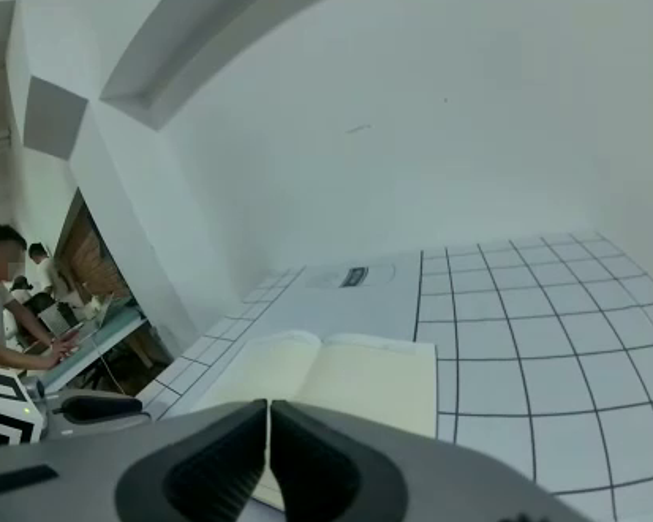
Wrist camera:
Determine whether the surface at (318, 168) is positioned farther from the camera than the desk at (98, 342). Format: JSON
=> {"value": false}
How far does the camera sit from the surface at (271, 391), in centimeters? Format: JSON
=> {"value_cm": 26.6}
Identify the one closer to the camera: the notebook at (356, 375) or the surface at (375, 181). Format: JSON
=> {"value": "notebook at (356, 375)"}
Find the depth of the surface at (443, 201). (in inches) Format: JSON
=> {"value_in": 19.0}
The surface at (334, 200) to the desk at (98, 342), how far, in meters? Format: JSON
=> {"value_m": 1.101}
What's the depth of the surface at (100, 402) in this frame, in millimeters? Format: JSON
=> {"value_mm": 160}
